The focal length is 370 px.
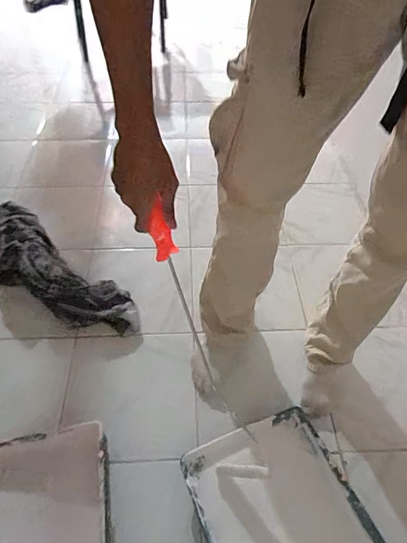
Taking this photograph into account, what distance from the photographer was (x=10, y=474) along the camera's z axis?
0.705 metres

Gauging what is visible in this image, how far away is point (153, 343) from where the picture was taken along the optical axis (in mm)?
933

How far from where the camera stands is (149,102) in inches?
18.44

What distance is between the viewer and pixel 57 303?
946 millimetres

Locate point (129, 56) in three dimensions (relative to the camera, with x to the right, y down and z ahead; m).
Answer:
(-0.085, -0.247, 0.437)

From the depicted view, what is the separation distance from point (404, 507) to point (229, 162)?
0.762 metres

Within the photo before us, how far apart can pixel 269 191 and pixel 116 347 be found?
563 millimetres

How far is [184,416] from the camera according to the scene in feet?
2.687

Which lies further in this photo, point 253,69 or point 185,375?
point 185,375

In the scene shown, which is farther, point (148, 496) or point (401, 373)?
point (401, 373)

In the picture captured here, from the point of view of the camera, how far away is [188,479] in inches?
27.12

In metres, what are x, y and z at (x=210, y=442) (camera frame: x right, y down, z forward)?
(0.014, 0.352, 0.747)

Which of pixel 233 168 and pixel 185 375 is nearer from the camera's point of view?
pixel 233 168

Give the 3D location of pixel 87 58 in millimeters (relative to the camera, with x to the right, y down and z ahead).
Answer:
(-593, -1086, 1937)

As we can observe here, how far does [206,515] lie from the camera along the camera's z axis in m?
0.651

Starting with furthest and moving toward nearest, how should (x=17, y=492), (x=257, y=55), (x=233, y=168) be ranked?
(x=17, y=492) → (x=233, y=168) → (x=257, y=55)

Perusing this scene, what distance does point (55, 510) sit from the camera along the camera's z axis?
66.2 centimetres

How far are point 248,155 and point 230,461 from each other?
0.565 meters

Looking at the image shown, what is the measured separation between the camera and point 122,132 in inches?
19.03

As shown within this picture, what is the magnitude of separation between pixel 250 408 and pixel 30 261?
67.5 centimetres

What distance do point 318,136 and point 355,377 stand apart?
57.4cm

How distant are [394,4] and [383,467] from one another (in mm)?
831

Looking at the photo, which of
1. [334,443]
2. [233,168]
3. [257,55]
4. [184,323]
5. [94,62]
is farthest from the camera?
[94,62]
